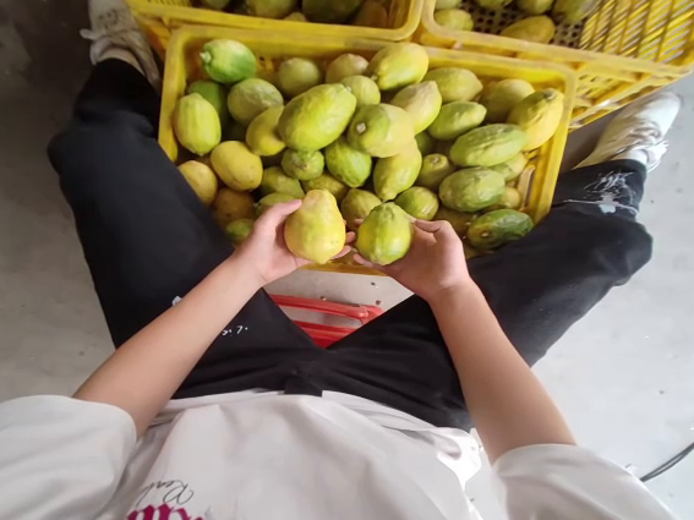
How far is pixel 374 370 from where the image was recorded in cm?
32.4

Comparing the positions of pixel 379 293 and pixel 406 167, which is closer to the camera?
pixel 406 167

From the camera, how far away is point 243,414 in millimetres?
246

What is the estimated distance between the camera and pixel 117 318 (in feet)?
1.18

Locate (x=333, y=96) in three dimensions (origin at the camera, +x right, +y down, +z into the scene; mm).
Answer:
(-16, -209, 419)

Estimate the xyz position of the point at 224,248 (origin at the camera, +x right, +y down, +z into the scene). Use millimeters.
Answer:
(-143, -16, 440)

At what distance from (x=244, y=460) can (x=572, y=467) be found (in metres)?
0.22

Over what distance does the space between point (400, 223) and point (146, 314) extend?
0.941 feet

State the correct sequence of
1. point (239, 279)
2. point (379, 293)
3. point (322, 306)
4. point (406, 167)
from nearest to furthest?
point (239, 279)
point (406, 167)
point (322, 306)
point (379, 293)

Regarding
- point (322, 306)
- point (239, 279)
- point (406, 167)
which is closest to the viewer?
point (239, 279)

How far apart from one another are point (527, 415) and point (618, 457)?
80.6cm

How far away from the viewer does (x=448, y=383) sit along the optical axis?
0.34 meters

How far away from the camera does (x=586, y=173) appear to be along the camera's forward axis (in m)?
0.68

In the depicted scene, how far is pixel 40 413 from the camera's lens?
204mm

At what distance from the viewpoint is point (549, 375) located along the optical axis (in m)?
0.80

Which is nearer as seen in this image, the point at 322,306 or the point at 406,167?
the point at 406,167

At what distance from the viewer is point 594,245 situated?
434mm

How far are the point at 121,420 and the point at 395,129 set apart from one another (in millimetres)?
435

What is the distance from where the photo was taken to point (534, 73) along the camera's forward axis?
53.2 cm

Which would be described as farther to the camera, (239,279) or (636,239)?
(636,239)

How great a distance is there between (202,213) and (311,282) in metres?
0.33

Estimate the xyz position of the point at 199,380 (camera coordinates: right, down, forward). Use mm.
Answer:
(-129, 139, 305)

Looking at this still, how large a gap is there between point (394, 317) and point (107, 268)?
30.8 centimetres
